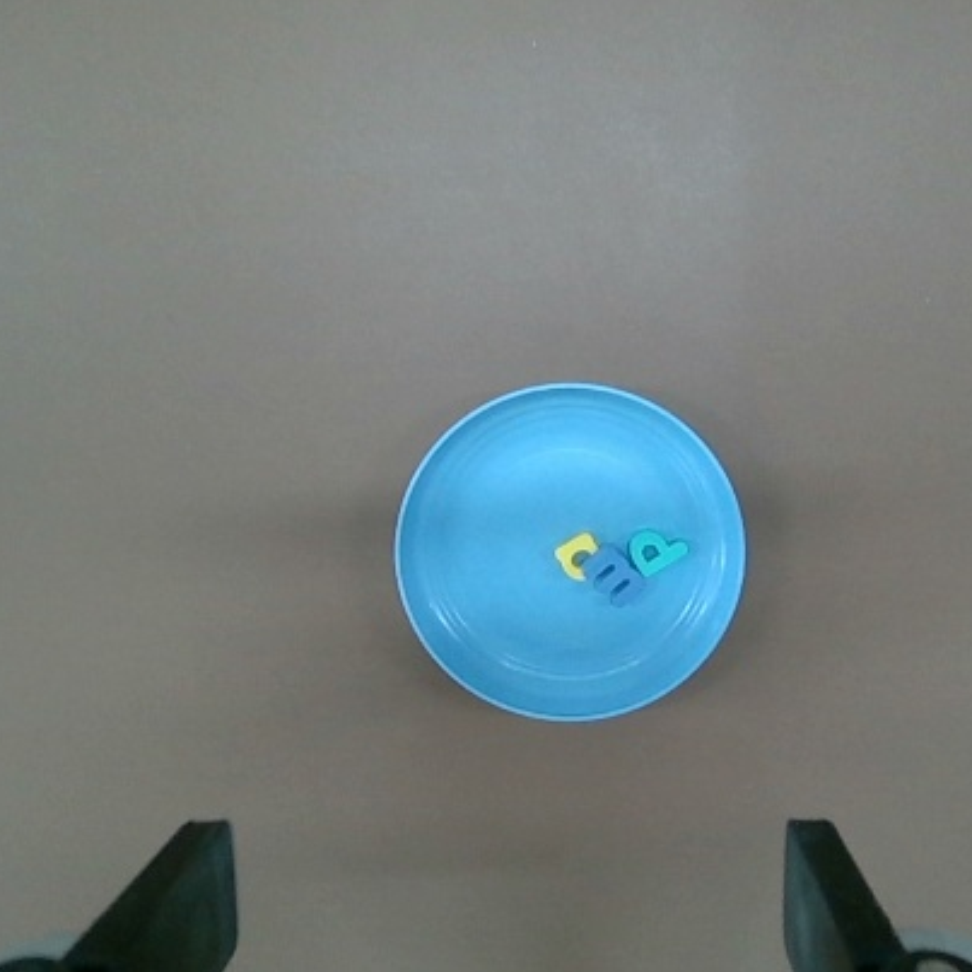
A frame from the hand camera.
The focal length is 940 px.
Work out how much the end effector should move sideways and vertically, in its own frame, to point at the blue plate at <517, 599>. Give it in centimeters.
2.2 cm to the left, 3.7 cm down
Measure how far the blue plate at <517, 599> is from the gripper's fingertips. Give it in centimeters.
38.7 cm
